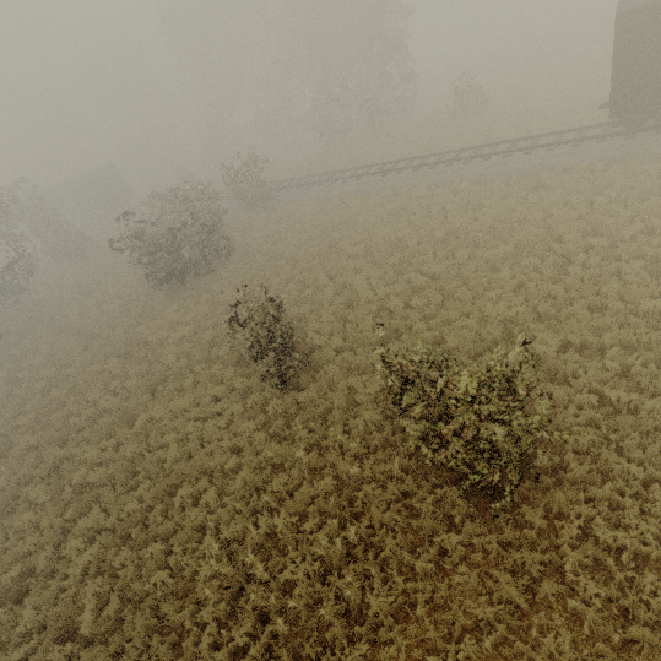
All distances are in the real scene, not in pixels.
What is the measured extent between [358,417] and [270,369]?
3383mm

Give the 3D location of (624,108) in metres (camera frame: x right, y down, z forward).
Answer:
(12.28, -9.23, 16.18)

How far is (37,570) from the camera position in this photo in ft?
33.8

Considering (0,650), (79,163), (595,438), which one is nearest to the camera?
(595,438)

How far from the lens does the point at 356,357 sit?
1263cm

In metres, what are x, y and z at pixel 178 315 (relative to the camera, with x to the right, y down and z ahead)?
(-7.56, -0.72, 19.82)

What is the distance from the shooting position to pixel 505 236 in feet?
49.3

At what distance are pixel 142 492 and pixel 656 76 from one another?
924 inches

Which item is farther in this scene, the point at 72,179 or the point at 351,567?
the point at 72,179

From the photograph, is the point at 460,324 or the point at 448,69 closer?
the point at 460,324

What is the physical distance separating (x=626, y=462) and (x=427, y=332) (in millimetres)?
6011

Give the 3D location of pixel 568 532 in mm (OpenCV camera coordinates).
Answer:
(4407, 3745, 7091)

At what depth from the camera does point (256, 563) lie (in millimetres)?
8266

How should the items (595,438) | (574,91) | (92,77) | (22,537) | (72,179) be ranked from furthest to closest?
(92,77), (72,179), (574,91), (22,537), (595,438)

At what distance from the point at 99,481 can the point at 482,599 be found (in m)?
11.4

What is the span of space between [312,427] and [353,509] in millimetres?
2968

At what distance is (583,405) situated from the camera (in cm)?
891

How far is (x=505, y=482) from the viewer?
294 inches

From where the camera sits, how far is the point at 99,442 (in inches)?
557

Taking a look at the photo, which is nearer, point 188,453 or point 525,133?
point 188,453
